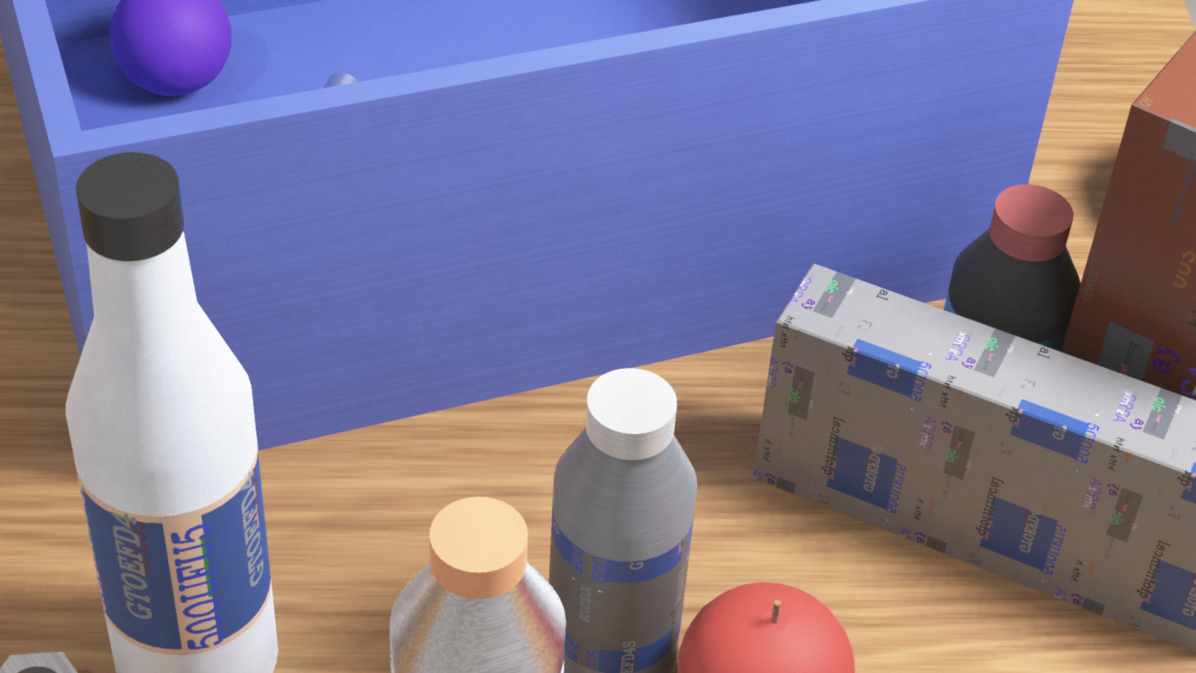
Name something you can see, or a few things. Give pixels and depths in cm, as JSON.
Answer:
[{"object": "bottle", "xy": [165, 442], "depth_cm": 66.6}]

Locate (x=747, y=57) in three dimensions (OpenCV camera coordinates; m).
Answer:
(0.057, -0.106, 0.802)

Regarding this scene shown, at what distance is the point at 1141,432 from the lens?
2.509 feet

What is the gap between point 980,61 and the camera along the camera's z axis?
84.6cm

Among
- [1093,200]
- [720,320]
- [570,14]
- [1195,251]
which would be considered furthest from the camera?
[570,14]

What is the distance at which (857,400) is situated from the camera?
0.81 m

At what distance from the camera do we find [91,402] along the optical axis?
2.184ft

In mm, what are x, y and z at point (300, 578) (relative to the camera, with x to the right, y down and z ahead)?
(-115, 94, 815)

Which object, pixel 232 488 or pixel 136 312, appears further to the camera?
pixel 232 488

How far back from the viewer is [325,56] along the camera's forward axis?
3.417 feet

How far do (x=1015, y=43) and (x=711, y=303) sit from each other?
16.5cm

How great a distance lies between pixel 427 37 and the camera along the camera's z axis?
3.466 feet

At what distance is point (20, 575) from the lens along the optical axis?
810 millimetres

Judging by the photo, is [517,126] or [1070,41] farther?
[1070,41]

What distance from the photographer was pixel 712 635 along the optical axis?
73.9cm

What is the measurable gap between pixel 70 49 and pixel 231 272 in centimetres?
30.0

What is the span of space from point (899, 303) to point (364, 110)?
0.711ft

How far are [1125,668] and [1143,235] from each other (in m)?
0.17
